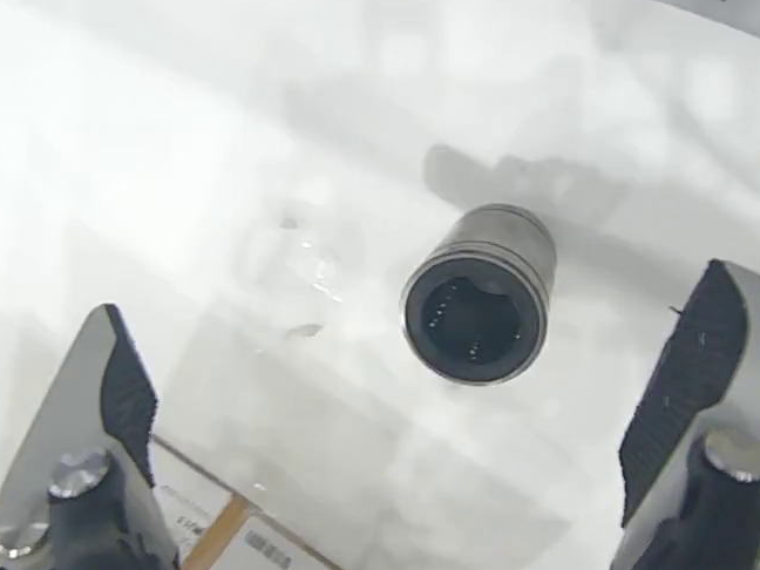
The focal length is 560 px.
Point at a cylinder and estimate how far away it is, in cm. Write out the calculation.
Location: (480, 296)
Opposite edges: (407, 282), (548, 303)
Apparent size = √((548 - 407)² + (303 - 282)²) = 143 px
Physical size ≈ 5.0 cm
Depth = focal length · physical size / apparent size = 560 · 5.0 / 143 = 19.6 cm
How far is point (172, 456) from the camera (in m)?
0.367
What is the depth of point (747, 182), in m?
0.216
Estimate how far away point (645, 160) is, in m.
0.226
